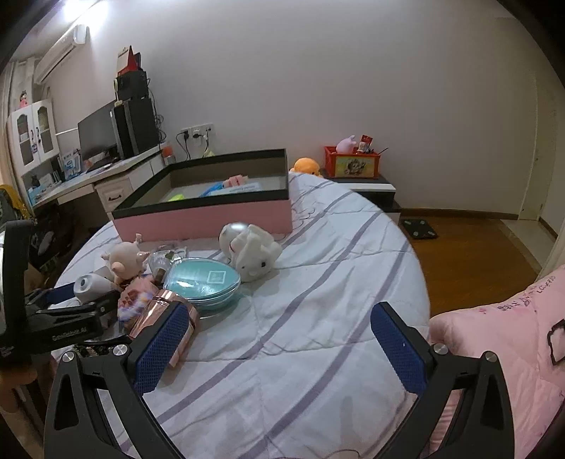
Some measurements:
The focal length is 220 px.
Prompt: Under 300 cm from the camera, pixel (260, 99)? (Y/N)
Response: Y.

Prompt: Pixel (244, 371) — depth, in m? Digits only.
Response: 0.138

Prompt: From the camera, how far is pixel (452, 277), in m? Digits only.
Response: 1.035

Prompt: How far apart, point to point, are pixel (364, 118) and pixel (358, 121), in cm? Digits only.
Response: 4.8

